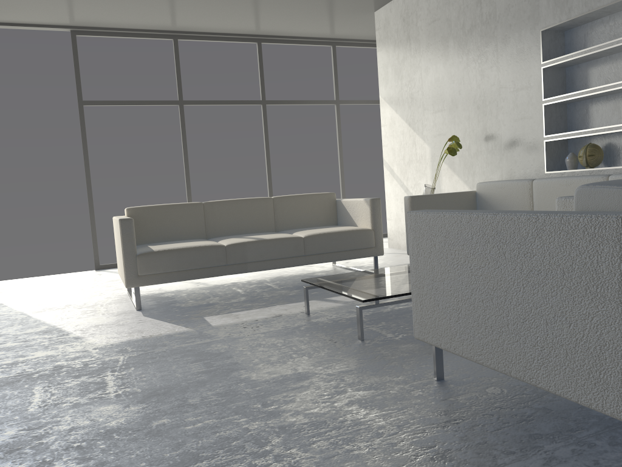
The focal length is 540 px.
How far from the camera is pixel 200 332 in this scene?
2.76 meters

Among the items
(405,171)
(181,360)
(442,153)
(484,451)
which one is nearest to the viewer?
(484,451)

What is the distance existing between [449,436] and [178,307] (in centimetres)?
234

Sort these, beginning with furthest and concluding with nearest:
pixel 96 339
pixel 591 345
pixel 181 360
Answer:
pixel 96 339, pixel 181 360, pixel 591 345

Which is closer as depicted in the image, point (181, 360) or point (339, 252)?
point (181, 360)

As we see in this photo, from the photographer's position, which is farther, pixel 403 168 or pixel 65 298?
pixel 403 168

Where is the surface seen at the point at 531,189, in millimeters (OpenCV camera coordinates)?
(1484, -297, 3629)

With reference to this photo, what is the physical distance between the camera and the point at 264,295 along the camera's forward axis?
3.65 metres

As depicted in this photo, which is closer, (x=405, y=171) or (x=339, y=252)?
(x=339, y=252)

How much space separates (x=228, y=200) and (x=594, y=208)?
10.7ft

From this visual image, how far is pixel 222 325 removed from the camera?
2.88 meters

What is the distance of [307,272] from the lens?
14.9 ft

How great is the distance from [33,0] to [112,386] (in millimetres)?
4091

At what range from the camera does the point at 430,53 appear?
4.86m

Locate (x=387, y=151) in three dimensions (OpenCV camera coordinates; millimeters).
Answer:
(813, -865, 5702)

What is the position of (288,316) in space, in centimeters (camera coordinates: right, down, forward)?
(-12, 46, 298)

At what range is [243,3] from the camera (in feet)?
16.9

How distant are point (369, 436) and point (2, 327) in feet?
8.70

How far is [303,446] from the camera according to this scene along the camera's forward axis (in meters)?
1.46

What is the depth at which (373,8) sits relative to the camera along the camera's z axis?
18.3 feet

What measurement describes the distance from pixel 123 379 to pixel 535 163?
123 inches

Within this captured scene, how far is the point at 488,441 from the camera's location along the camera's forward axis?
141cm

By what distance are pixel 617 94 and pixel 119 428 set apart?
137 inches
